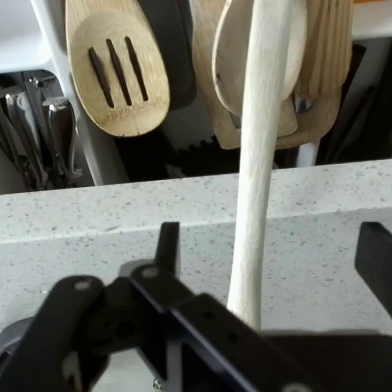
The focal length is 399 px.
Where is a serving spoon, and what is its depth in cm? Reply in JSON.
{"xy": [255, 163], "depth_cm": 19.0}
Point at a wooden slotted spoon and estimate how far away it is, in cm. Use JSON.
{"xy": [119, 116], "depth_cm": 26.5}
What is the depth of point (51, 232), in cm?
22.4
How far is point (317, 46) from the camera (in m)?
0.250
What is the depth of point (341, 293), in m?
0.293
